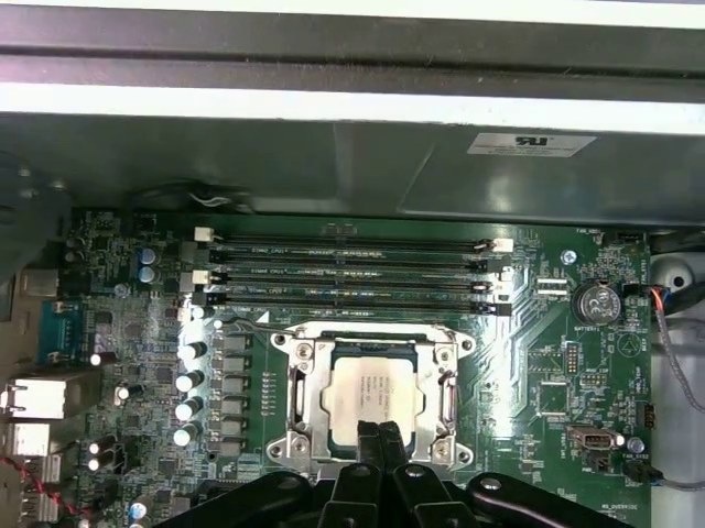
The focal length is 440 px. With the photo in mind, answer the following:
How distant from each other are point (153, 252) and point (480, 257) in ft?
0.534

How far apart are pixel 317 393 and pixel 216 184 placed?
10.8cm

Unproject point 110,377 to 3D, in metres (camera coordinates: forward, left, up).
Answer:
(0.218, 0.122, -0.055)

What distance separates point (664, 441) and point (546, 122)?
23.9 centimetres

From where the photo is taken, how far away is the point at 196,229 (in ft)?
0.665

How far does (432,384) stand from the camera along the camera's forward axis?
8.39 inches

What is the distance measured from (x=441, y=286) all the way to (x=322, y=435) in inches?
3.68

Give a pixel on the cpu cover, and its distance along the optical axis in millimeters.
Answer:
(448, 380), 214 millimeters

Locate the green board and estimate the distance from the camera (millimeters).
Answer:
[529,364], 221 millimeters

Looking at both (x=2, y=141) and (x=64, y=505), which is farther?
(x=64, y=505)

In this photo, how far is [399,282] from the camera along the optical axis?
0.724ft

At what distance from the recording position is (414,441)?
21.1cm

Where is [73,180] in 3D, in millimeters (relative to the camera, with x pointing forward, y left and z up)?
(166, 108, 34)

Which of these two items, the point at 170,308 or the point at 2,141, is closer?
the point at 2,141

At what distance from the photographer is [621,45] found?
0.074 metres

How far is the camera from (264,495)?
3.93 inches

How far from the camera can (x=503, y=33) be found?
0.075 meters

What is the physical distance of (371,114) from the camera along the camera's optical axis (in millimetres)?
75

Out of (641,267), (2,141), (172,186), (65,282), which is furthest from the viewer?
(641,267)
